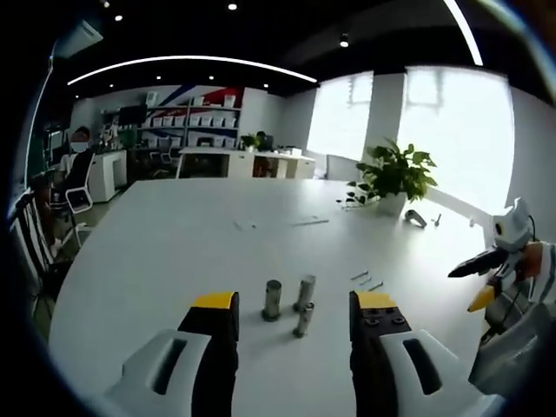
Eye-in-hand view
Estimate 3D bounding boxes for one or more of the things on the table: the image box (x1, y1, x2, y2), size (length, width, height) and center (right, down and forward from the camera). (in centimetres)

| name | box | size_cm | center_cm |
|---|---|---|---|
| metal cylinder | [293, 302, 314, 338] | [1.5, 0.9, 6.2] | [2.8, 14.0, 19.0] |
| metal cylinder | [261, 280, 281, 321] | [2.0, 1.6, 6.2] | [-0.9, 12.5, 21.8] |

